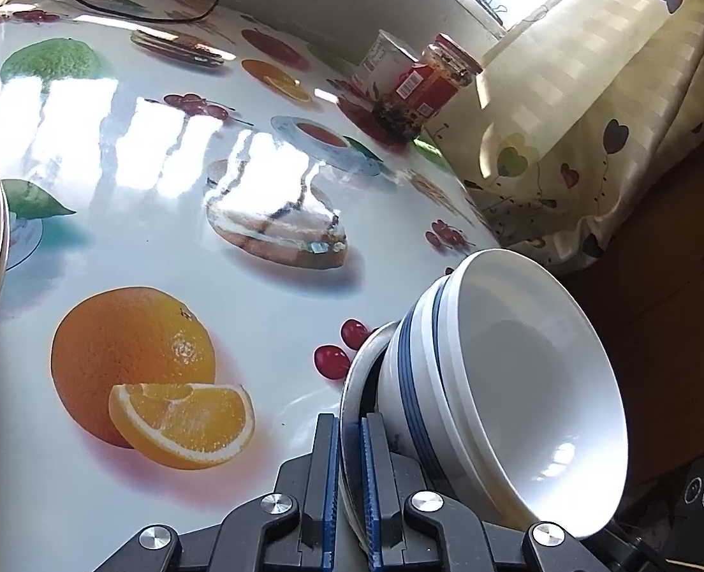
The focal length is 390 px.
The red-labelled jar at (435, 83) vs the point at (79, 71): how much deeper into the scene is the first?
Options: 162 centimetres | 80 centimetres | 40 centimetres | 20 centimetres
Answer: 20 centimetres
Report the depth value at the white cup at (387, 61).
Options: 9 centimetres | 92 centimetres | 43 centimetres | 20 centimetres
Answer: 43 centimetres
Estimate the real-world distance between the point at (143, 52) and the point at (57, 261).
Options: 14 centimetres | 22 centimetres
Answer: 22 centimetres
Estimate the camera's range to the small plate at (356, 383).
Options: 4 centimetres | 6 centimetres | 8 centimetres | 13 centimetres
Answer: 13 centimetres
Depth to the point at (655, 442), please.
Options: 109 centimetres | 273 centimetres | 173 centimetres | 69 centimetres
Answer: 69 centimetres
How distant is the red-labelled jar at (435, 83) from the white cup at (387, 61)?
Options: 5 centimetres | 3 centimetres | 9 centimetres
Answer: 9 centimetres
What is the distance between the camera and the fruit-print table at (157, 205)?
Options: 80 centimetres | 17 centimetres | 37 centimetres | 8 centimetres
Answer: 17 centimetres
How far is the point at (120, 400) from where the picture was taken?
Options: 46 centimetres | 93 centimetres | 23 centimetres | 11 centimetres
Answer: 11 centimetres
